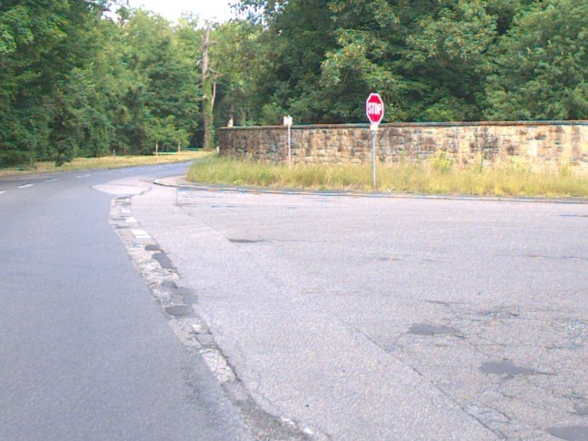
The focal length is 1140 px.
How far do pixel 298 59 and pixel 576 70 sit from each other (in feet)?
57.5

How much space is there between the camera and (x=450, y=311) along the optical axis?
1019 centimetres

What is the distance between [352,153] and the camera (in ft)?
145

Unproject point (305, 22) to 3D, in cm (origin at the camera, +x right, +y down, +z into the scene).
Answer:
(64, -1057, 6338)

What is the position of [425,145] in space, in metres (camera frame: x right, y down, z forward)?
(4.96, -2.68, 42.62)

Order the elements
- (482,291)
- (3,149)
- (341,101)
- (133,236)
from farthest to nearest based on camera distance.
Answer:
(341,101)
(3,149)
(133,236)
(482,291)

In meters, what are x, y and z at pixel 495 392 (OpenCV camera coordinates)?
(1.25, 1.01, 7.14)

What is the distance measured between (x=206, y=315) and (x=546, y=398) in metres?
3.48

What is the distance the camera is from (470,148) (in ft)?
138

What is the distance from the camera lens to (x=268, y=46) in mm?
60284

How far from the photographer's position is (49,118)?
182ft

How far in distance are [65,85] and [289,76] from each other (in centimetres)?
1309

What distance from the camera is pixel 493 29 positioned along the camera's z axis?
2200 inches

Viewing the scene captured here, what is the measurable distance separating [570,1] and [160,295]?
1708 inches

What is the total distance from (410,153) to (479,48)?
545 inches

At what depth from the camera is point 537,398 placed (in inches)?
276

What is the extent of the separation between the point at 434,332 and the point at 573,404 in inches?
84.3

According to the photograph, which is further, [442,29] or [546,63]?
[442,29]

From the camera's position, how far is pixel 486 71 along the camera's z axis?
56047 mm

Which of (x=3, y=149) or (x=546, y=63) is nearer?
(x=546, y=63)

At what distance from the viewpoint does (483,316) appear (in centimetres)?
993

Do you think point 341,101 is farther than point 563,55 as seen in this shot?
Yes

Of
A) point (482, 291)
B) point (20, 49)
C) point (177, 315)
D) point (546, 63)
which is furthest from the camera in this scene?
point (546, 63)
